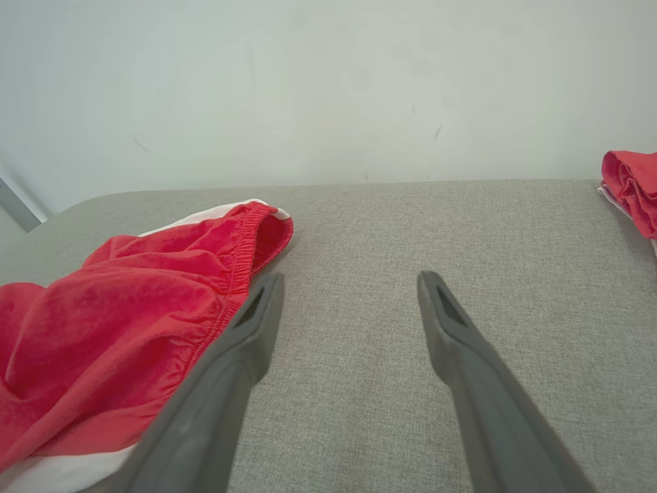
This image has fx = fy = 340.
- What's the distance to the point at (504, 452) from the camera position?
- Looks like 0.053 metres.
- At what distance from the camera does the point at (361, 474) appear?
- 0.156 metres.
- distance from camera to the point at (250, 135)?
- Around 0.568 metres.
- Let me know the depth of the point at (84, 50).
- 0.566 metres from the camera.
- how far the point at (124, 200) from the point at (84, 50)
- That's roughly 0.280 metres.
